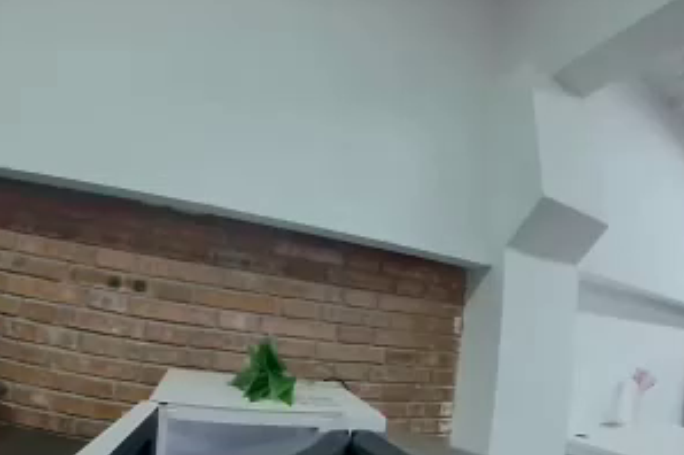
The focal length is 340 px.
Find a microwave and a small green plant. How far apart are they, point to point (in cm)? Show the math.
Microwave: at (235, 417), depth ≈ 55.2 cm
Small green plant: at (265, 371), depth ≈ 64.7 cm
Difference in the image plane ≈ 6.4 cm
Depth difference = 64.7 - 55.2 = 9.5 cm
Distance = sqrt(difference in the image plane^2 + depth difference^2) = sqrt(6.4^2 + 9.5^2) = 11.5 cm
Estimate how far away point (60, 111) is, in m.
0.68
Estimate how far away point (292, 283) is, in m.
1.00
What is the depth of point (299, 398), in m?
0.67
